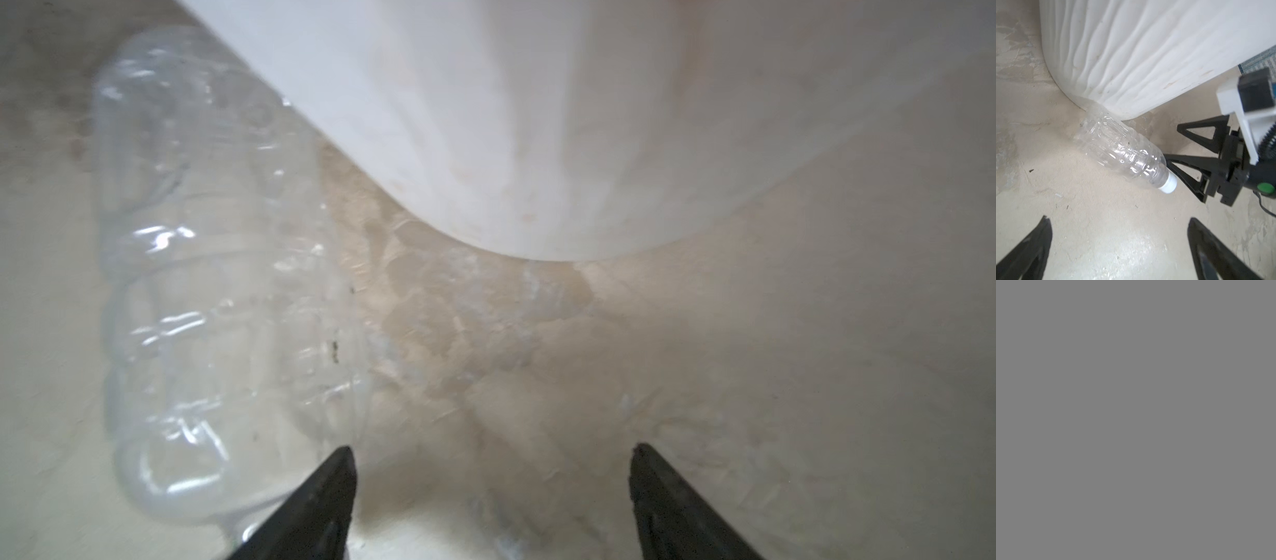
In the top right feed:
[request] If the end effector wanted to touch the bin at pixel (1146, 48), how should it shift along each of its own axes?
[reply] 0.020 m to the right; 0.089 m up; 0.063 m forward
